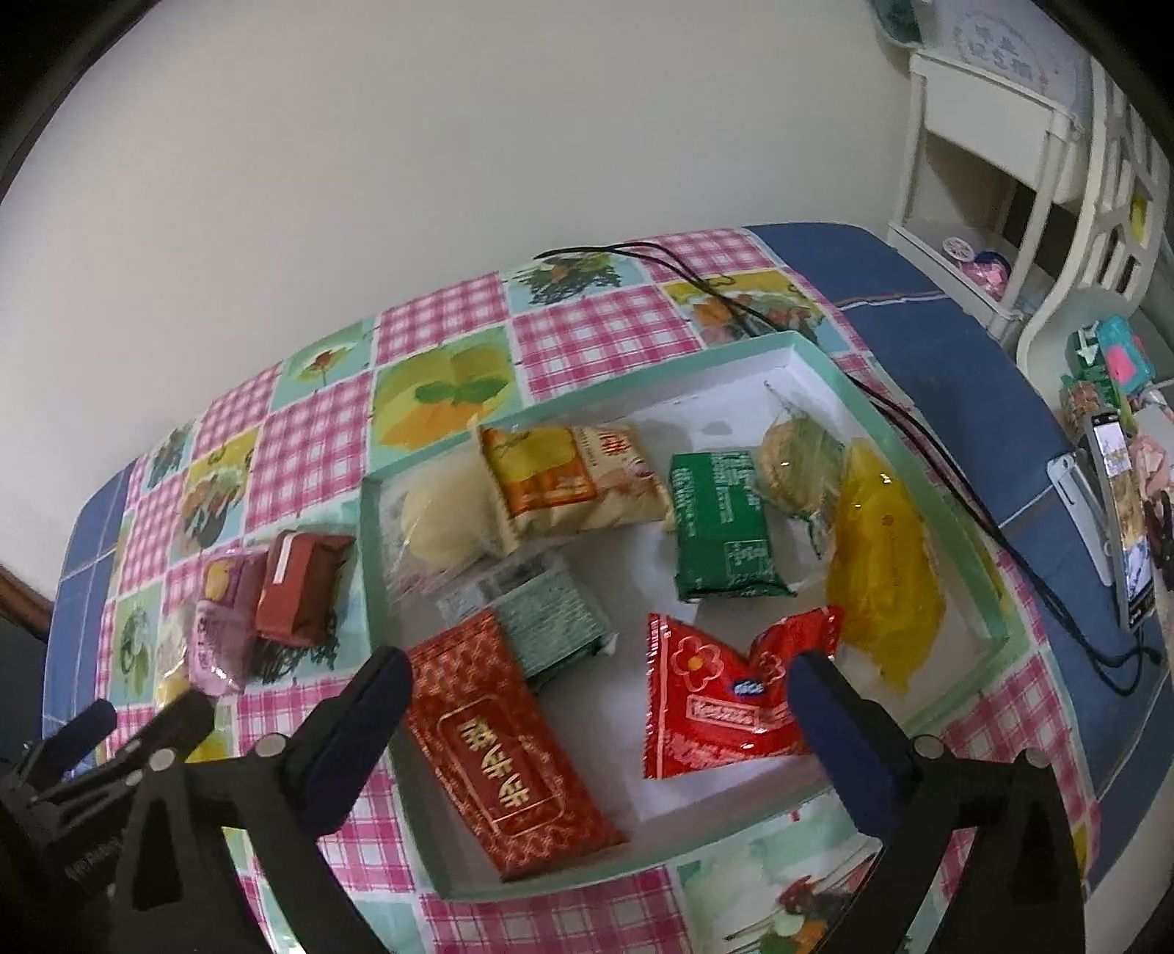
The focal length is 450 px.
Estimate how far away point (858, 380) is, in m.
0.257
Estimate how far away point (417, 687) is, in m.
0.171
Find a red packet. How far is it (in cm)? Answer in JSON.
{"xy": [507, 749], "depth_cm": 16.1}
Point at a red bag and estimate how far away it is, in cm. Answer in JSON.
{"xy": [720, 705], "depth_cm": 14.7}
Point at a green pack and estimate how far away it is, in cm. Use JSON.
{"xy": [723, 536], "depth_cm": 19.5}
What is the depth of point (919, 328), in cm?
29.5
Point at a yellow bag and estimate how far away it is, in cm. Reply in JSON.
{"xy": [881, 573], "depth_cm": 15.6}
